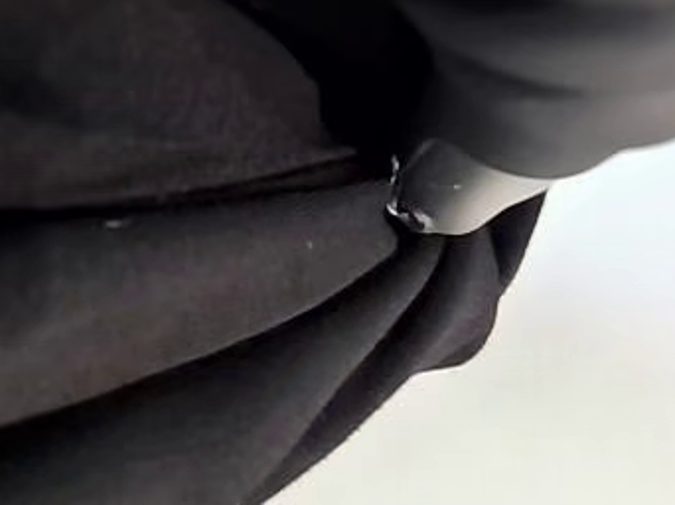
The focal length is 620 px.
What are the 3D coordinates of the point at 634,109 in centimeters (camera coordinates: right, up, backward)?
(3.6, 1.8, -7.9)

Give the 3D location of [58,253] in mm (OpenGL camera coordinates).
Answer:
(-28, 0, -60)

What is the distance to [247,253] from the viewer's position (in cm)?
7.7

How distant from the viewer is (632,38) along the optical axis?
0.070 meters

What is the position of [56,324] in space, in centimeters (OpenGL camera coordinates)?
(-2.8, -0.7, -5.9)

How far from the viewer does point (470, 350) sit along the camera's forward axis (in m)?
0.134

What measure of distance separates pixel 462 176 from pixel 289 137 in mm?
26

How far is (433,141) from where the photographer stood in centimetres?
9.3

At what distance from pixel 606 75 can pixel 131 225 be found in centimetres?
5.6

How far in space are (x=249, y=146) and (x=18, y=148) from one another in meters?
0.028

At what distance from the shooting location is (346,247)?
90 millimetres

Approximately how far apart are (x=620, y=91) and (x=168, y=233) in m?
0.055

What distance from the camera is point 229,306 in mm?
76

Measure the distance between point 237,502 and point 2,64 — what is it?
62 millimetres

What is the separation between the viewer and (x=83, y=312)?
2.41 inches

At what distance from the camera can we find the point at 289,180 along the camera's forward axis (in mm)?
87

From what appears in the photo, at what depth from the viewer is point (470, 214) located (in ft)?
0.324
